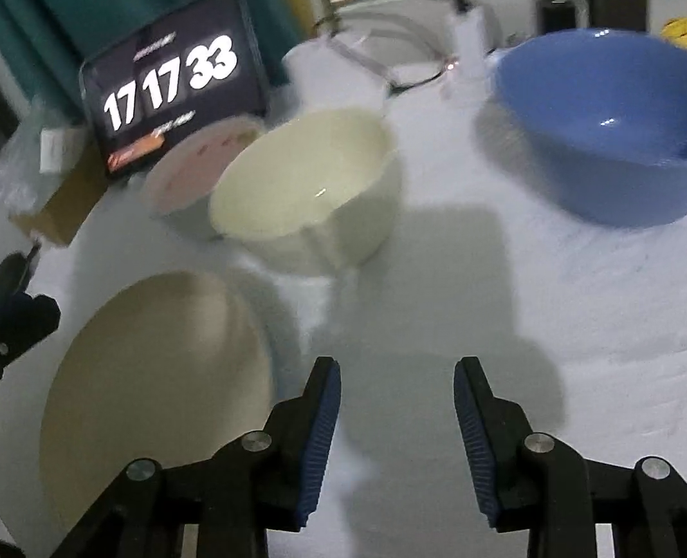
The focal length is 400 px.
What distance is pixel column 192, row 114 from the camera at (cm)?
40.1 cm
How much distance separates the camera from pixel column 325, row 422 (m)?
0.096 m
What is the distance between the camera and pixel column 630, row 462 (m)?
0.125 m
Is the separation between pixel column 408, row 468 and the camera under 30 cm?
Yes
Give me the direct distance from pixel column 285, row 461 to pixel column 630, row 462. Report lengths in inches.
5.9 in
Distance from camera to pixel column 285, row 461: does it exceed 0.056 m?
Yes
